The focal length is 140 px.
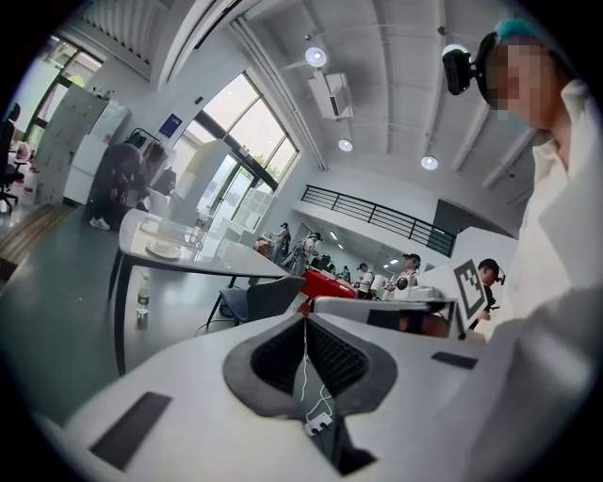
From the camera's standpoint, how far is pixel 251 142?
12.043 feet

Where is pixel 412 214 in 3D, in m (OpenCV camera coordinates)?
(3.851, -0.982, 4.286)

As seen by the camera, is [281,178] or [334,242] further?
[334,242]

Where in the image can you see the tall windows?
(248, 131)

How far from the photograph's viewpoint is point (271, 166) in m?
4.70

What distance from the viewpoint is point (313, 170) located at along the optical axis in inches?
243.01

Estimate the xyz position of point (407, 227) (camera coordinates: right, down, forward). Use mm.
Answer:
(3556, -494, 4231)

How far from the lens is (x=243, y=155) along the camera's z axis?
3.61 m

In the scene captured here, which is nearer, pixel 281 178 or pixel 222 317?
pixel 222 317

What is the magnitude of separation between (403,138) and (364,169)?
2.00 meters

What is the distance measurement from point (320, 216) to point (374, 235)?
2072 millimetres

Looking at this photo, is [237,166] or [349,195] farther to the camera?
[349,195]

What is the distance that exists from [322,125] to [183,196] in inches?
227.73

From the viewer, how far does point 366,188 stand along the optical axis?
5164mm

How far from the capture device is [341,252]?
290.41 inches

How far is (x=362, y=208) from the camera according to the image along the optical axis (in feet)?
16.58

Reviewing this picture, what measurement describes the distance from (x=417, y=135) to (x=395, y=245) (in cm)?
391.6

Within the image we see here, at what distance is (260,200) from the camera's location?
3719 mm
